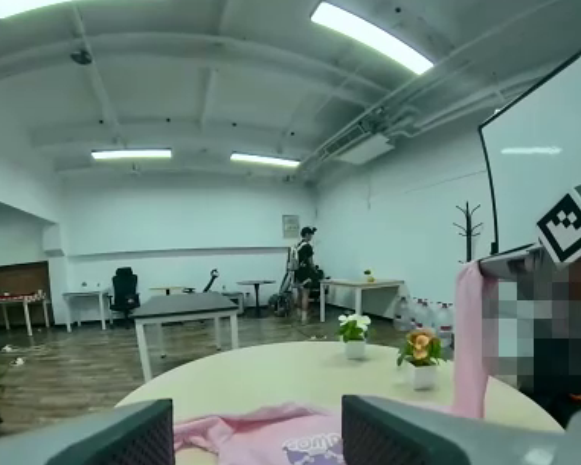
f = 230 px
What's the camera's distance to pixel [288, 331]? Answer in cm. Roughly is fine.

The depth is 329cm.

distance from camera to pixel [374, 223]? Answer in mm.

Around 4156mm.

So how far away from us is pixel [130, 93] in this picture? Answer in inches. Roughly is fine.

Estimated at 101in.

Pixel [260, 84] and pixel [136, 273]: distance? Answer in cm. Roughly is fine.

Close to 396cm.

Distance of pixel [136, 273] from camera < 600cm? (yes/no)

yes

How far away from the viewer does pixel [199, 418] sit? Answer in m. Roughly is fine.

Roughly 0.30m.

